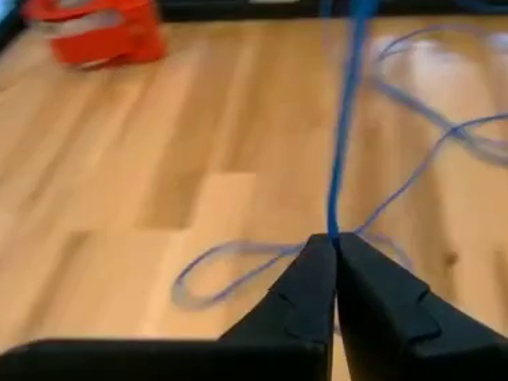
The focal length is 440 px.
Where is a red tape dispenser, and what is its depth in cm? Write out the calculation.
Location: (98, 19)
Edges: (41, 29), (157, 18)
Span in pixels = sqrt((157 - 41)^2 + (29 - 18)^2) = 117 px
Actual span ≈ 11.1 cm
Distance from the camera = focal length * actual span / span in pixels = 440 * 11.1 / 117 = 41.7 cm
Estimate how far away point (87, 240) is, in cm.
29.9
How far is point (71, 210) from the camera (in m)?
0.318
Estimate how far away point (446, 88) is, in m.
0.371
